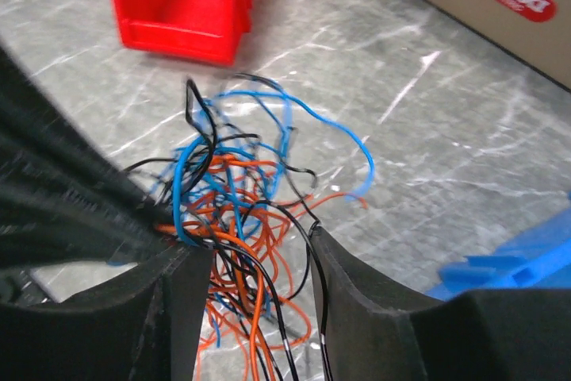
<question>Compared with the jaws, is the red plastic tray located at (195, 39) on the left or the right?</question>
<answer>Left</answer>
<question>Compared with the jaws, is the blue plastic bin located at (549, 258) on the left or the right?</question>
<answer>Right</answer>
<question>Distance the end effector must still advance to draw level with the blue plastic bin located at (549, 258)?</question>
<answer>About 14 mm</answer>
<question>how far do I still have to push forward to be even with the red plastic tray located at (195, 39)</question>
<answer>About 236 mm</answer>
